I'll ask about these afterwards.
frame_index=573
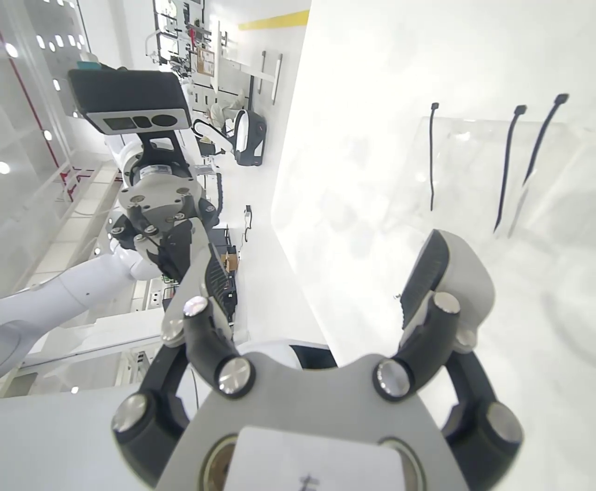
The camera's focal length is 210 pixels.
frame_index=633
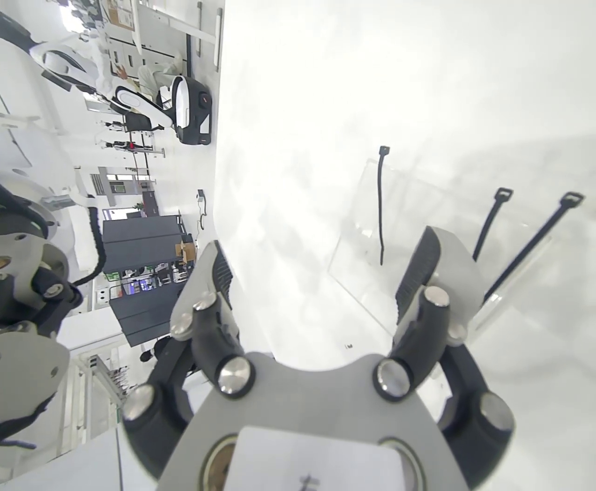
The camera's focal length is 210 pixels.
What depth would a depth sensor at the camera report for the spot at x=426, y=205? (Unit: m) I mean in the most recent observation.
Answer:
0.14 meters
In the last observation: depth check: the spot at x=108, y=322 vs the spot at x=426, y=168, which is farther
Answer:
the spot at x=108, y=322
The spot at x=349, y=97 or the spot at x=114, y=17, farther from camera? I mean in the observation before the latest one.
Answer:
the spot at x=114, y=17
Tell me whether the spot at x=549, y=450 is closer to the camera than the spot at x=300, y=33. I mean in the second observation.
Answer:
yep
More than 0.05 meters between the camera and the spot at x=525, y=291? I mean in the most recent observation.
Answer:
yep
